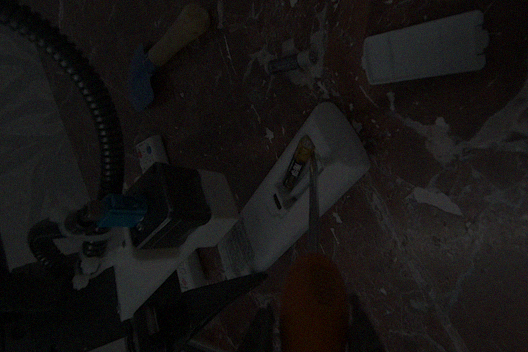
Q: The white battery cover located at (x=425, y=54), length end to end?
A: 6.4cm
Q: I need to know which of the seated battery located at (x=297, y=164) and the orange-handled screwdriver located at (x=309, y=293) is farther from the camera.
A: the seated battery
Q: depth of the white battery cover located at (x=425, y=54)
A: 16.1cm
